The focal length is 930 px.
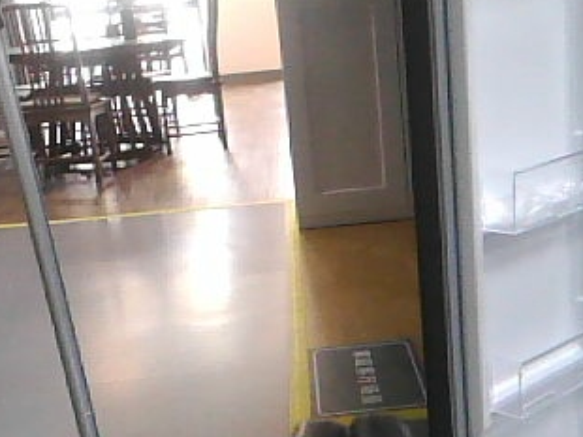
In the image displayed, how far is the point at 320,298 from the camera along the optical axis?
10.216ft

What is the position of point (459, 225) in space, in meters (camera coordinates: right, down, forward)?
(0.222, 0.009, 1.214)

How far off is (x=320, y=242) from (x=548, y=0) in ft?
8.383

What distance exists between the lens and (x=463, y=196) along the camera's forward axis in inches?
47.26

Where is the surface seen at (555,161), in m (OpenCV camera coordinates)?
(0.368, -0.080, 1.284)

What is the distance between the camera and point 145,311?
3.189 metres

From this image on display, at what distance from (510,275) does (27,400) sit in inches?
65.94

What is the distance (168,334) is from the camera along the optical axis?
2949 millimetres

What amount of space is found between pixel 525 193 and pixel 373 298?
189.8 cm

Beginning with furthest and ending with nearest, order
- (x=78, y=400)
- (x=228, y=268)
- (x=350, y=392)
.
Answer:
(x=228, y=268) → (x=350, y=392) → (x=78, y=400)

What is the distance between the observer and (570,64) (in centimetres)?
133.0

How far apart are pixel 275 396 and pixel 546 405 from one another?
3.562 feet

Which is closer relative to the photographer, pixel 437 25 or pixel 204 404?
pixel 437 25

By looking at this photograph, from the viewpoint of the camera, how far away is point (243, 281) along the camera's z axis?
11.078 feet

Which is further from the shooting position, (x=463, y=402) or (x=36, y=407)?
(x=36, y=407)

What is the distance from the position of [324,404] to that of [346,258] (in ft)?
4.167

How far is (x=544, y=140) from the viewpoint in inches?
51.81

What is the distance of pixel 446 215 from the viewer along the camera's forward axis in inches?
47.80

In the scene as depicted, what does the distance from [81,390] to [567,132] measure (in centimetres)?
76.7

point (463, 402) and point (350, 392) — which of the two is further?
point (350, 392)

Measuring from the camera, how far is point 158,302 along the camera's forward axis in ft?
10.715

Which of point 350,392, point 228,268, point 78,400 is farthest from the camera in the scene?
point 228,268

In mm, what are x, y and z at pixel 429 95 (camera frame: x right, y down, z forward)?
(177, -158, 1187)
